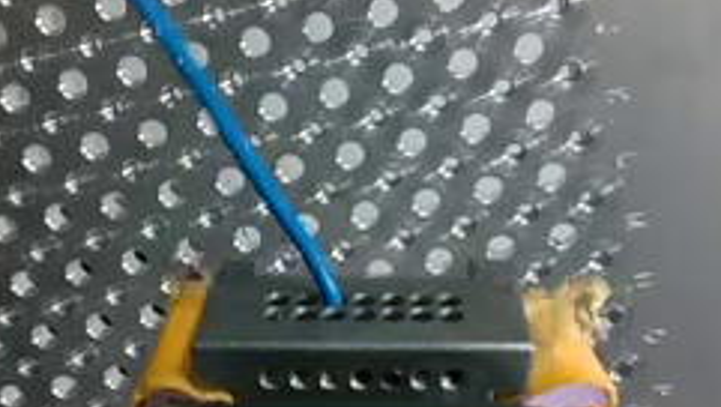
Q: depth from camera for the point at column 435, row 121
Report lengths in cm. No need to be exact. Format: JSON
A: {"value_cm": 30}
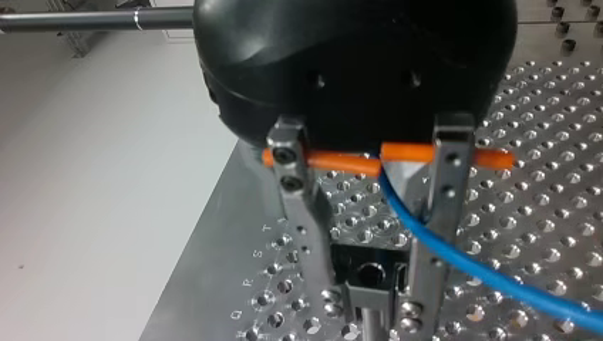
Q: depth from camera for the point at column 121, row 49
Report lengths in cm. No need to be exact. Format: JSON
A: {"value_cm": 201}
